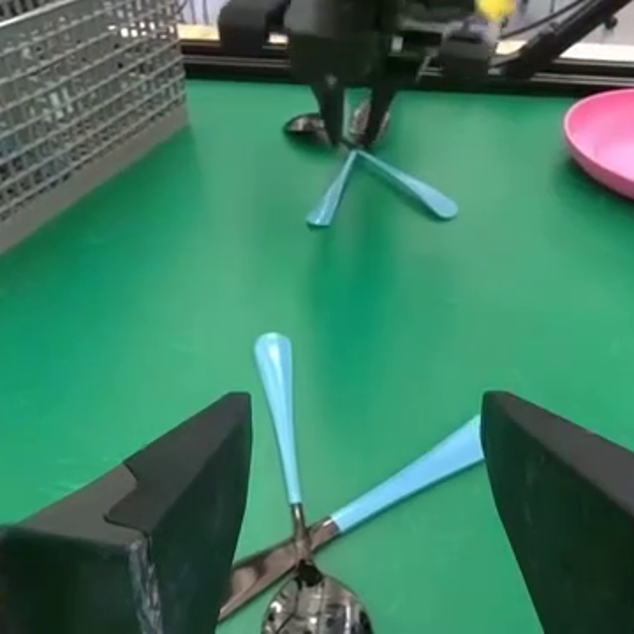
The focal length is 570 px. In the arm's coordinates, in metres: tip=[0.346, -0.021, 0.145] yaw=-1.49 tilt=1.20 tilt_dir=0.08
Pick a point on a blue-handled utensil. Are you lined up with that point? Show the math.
Blue-handled utensil: at (457, 451)
Where the gripper would land, going straight down: below the image
Error right in the image: about 0.054 m
Error up in the image: about 0.093 m
Image right, in the arm's axes = (cos(yaw), sin(yaw)) = (cos(-1.49), sin(-1.49)) = (0.081, -0.997)
Image up, in the arm's axes = (-sin(yaw), cos(yaw)) = (0.997, 0.081)
Move = error right * image right + error up * image up = 0.054 * (0.081, -0.997) + 0.093 * (0.997, 0.081) = (0.097, -0.046) m
New position = tip + move = (0.346, -0.021) + (0.097, -0.046) = (0.443, -0.067) m
Length of the move = sqrt(0.097^2 + (-0.046)^2) = 0.107 m
Lined up (within 0.02 m)? 0.107 >= 0.02, so no
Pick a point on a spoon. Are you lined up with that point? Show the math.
Spoon: at (316, 606)
Where the gripper would land, going straight down: below the image
Error right in the image: about -0.012 m
Error up in the image: about 0.018 m
Image right, in the arm's axes = (cos(yaw), sin(yaw)) = (cos(-1.49), sin(-1.49)) = (0.081, -0.997)
Image up, in the arm's axes = (-sin(yaw), cos(yaw)) = (0.997, 0.081)
Move = error right * image right + error up * image up = -0.012 * (0.081, -0.997) + 0.018 * (0.997, 0.081) = (0.017, 0.013) m
New position = tip + move = (0.346, -0.021) + (0.017, 0.013) = (0.363, -0.008) m
Length of the move = sqrt(0.017^2 + 0.013^2) = 0.021 m
Lined up (within 0.02 m)? 0.021 >= 0.02, so no
